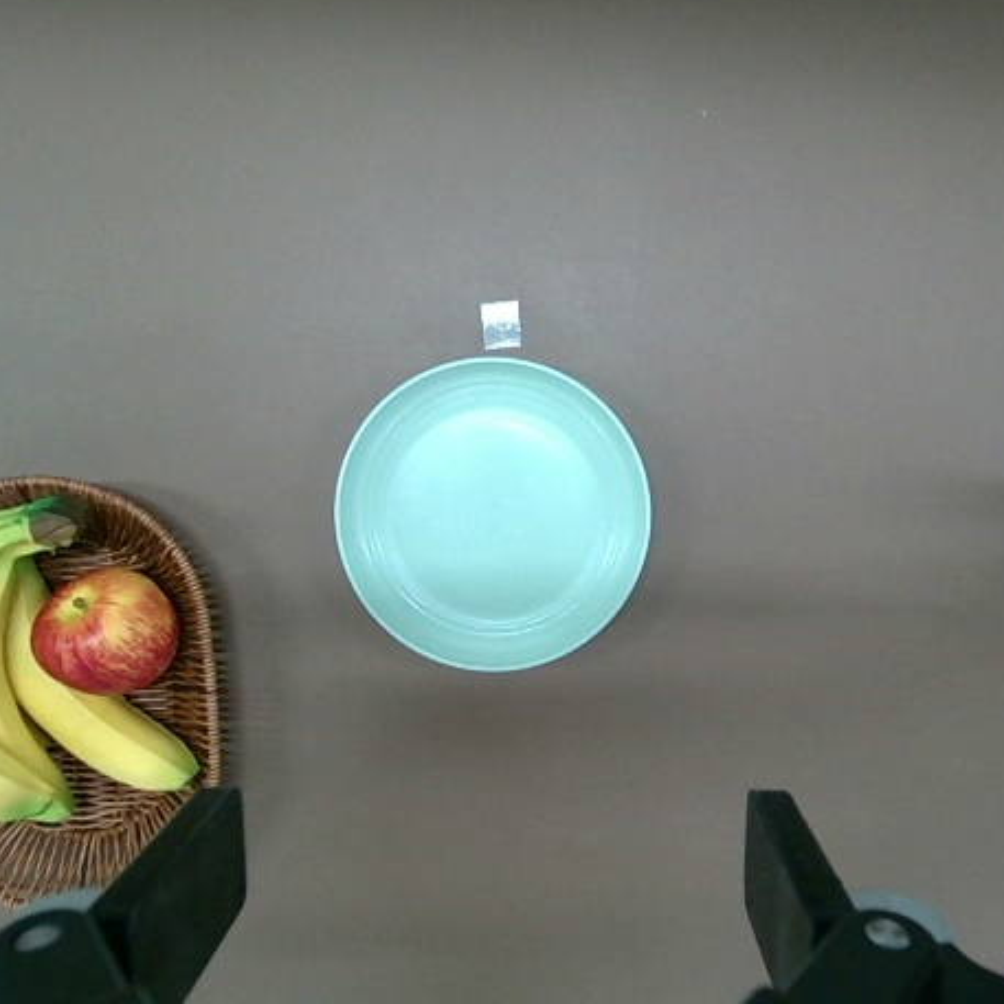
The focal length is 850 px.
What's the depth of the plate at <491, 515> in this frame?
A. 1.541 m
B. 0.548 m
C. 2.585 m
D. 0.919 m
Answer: B
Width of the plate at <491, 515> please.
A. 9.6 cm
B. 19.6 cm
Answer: B
